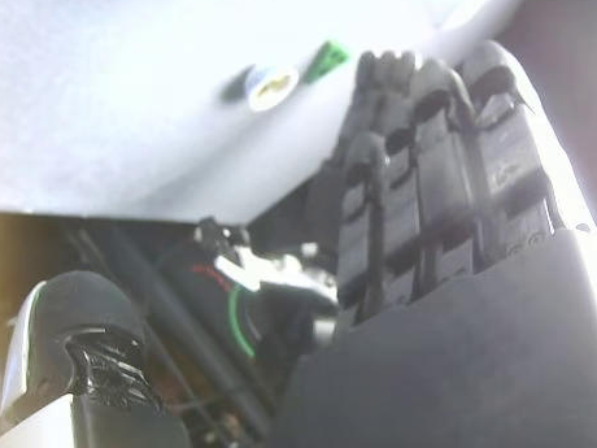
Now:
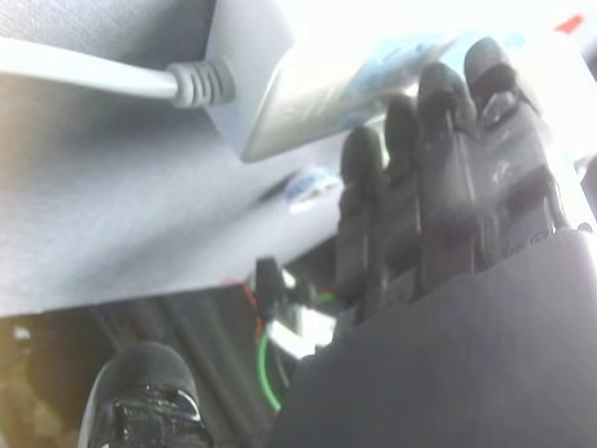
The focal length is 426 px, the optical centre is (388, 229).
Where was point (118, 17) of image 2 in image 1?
out of view
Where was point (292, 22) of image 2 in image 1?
out of view
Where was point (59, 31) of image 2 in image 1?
out of view
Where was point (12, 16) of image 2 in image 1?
out of view
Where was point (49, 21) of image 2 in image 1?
out of view
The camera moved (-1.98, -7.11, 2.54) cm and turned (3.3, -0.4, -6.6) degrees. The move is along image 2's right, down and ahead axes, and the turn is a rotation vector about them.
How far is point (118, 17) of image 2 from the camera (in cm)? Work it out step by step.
In image 1: out of view, so can't triangulate
Depth by eye ~ 10.5 cm
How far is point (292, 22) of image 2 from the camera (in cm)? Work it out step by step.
In image 1: out of view, so can't triangulate
Depth by eye ~ 9.6 cm
